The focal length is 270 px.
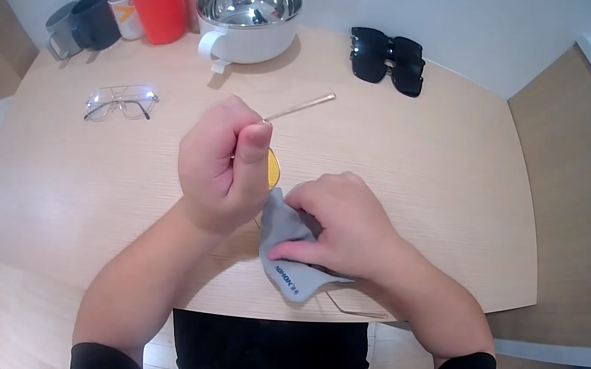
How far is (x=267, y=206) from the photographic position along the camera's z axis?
0.841 feet

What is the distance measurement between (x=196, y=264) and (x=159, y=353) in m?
0.980

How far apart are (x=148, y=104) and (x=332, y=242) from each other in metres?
0.323

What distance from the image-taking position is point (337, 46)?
17.67 inches

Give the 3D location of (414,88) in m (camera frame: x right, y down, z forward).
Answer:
(0.215, -0.182, 0.439)

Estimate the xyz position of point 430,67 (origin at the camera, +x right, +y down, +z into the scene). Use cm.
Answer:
(26.5, -24.3, 45.4)

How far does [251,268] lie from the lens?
30.4 cm

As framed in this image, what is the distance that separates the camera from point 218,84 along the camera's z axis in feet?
1.252

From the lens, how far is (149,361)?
81.1 cm

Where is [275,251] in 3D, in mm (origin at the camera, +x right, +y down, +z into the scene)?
(-20, 69, 273)

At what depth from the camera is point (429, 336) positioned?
25.3cm

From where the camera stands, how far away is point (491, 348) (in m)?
0.240

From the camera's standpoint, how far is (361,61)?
43.2 cm

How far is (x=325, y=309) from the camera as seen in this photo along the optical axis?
0.991ft
